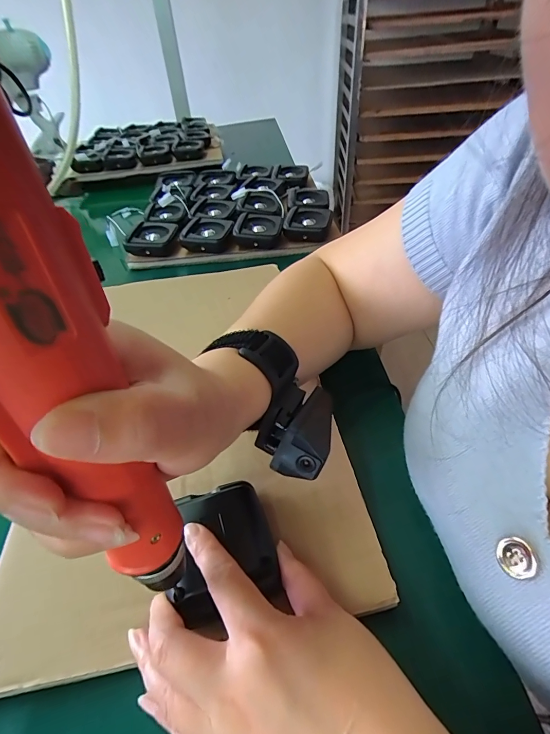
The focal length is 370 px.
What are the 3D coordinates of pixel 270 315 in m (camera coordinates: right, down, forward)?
(-0.003, -0.040, 0.286)

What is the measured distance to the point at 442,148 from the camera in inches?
55.33

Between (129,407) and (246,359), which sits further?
(246,359)

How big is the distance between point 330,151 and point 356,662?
2.772 meters

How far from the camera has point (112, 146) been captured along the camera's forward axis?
83.6 centimetres

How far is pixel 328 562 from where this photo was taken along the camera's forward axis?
0.235 metres

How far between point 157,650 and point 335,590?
4.08 inches

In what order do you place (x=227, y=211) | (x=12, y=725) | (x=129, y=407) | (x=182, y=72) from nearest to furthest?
(x=129, y=407) < (x=12, y=725) < (x=227, y=211) < (x=182, y=72)

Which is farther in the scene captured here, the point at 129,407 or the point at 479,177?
the point at 479,177

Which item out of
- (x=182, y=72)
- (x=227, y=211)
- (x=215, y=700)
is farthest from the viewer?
(x=182, y=72)

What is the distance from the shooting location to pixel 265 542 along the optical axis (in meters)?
0.247

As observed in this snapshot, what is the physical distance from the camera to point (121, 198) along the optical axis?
0.850 meters

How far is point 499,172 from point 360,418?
0.651 feet

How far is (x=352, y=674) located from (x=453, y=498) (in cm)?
10.0

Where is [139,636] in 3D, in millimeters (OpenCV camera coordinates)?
(-74, 146, 201)

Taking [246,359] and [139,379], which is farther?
[246,359]

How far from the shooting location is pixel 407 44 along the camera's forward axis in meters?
1.301

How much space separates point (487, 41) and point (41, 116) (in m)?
1.546

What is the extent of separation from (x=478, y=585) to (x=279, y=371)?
15.2 cm

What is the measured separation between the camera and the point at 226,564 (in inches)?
7.59

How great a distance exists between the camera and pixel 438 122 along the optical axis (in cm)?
137.0

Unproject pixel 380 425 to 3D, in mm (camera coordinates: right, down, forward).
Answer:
(91, 51, 321)

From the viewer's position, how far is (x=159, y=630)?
178 millimetres
